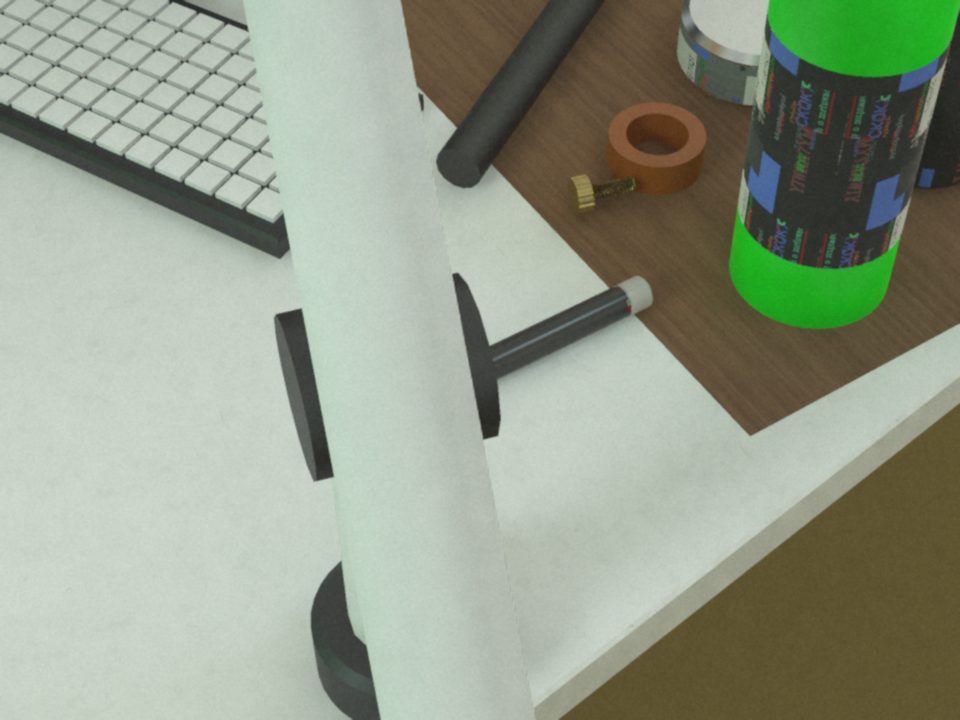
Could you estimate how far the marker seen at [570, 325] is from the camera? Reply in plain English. The depth is 755 mm.
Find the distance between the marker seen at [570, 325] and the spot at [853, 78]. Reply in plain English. About 173 mm.
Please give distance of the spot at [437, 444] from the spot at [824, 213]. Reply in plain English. About 334 mm, straight-line.
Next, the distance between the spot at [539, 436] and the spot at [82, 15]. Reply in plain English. 375 mm or so.
